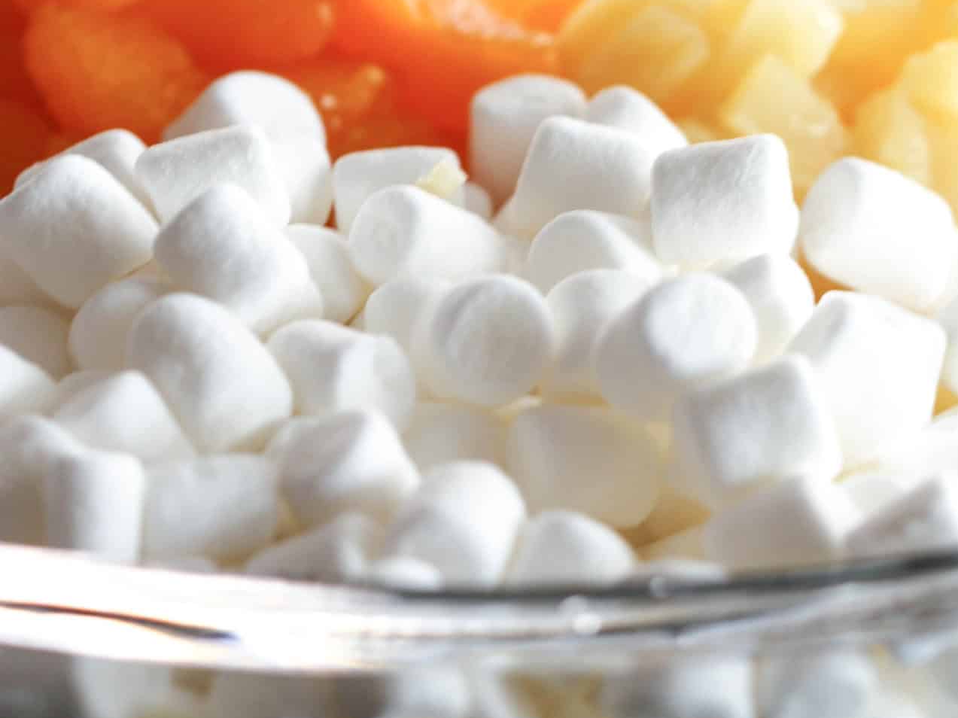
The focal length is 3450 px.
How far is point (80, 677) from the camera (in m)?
0.284
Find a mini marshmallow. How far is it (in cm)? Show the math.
Position in the image: (755, 431)
Opposite edges: (677, 453), (827, 409)
Span in pixels = sqrt((827 - 677)^2 + (453 - 409)^2) = 156 px
Physical span ≈ 1.4 cm
Depth = focal length * physical span / span in pixels = 3450 * 1.4 / 156 = 31.0 cm
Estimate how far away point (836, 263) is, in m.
0.332
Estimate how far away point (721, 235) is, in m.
0.327
